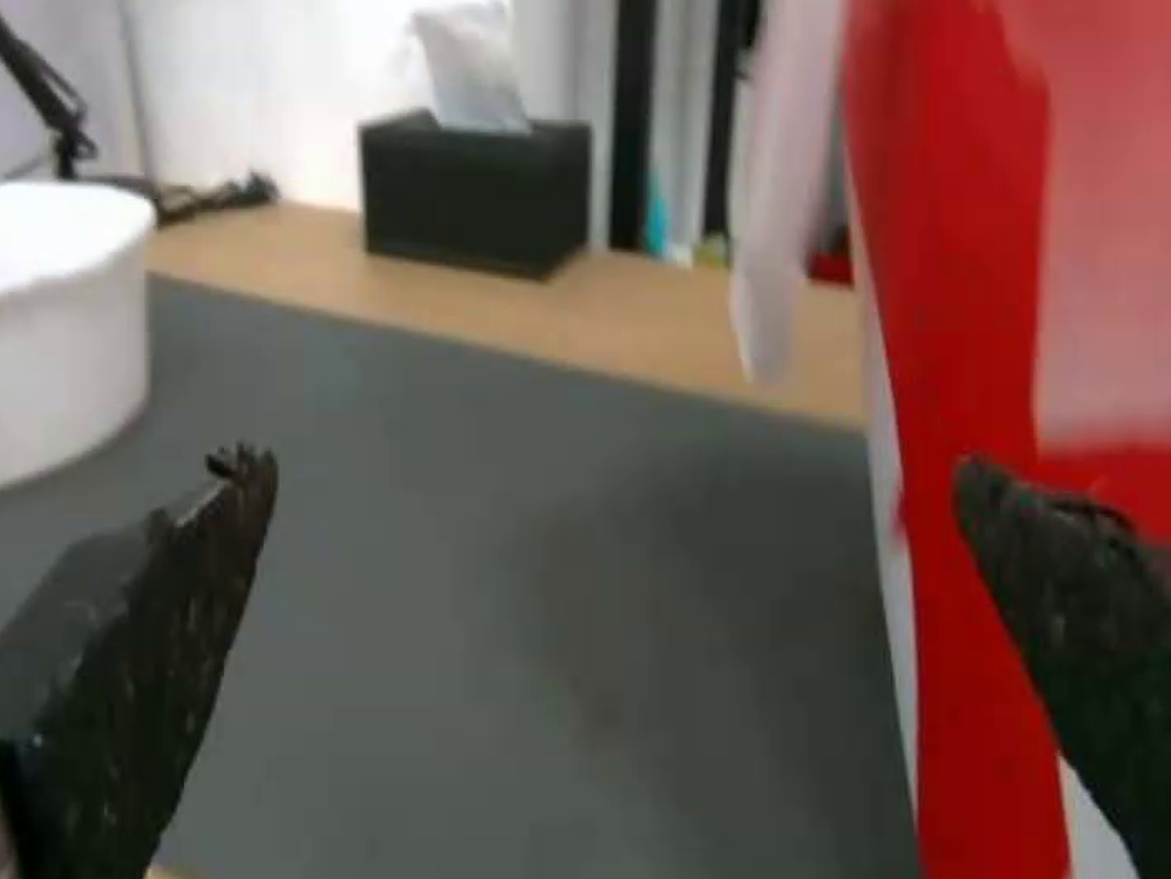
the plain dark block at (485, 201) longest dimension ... 0.220 m.
